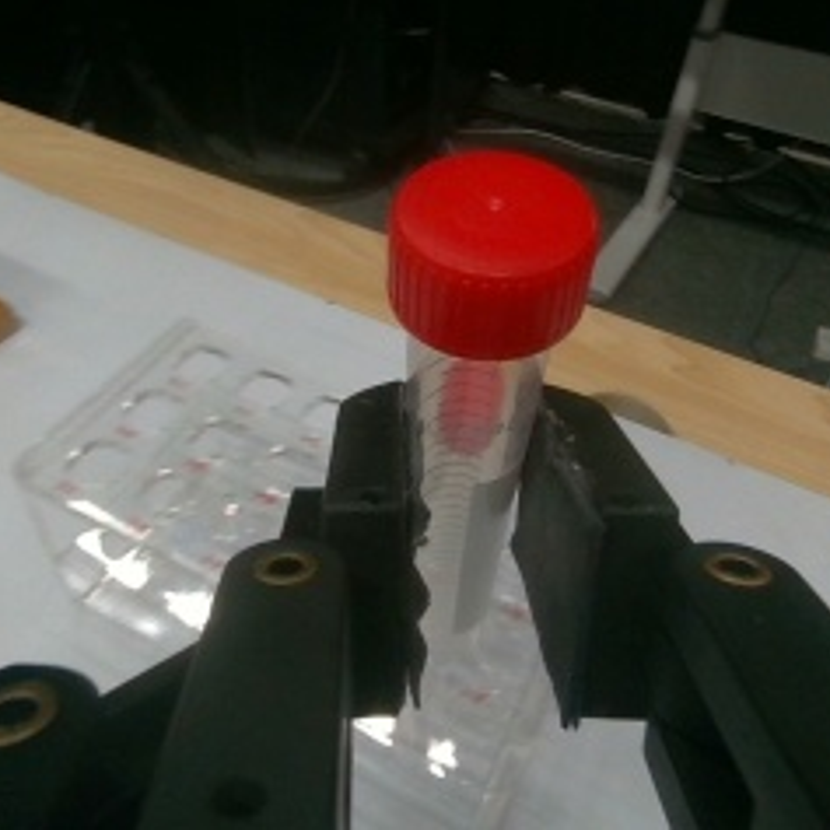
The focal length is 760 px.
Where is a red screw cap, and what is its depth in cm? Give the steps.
Location: (492, 229)
Endpoints: (493, 152), (493, 358)
Apparent size = 358 - 152 = 206 px
Real size: about 1.8 cm
Distance from the camera = focal length * real size / apparent size = 760 * 1.8 / 206 = 6.6 cm
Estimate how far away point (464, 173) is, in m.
0.066
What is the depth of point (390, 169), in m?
1.710
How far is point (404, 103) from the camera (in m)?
1.648
